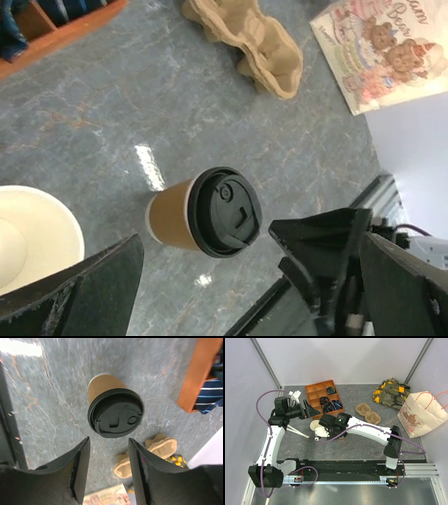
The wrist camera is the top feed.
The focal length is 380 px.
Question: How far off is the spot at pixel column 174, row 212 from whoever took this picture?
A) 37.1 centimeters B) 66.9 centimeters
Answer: A)

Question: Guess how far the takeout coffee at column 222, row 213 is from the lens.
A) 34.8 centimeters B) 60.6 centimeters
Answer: A)

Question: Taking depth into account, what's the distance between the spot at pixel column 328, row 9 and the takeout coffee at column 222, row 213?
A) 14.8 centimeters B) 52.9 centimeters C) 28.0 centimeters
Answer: B)

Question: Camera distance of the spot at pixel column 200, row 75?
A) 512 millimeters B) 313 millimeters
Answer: A)

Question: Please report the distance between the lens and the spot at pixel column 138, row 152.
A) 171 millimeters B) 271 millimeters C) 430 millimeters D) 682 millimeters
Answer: C)

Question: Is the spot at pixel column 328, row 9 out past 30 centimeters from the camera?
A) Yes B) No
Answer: A)

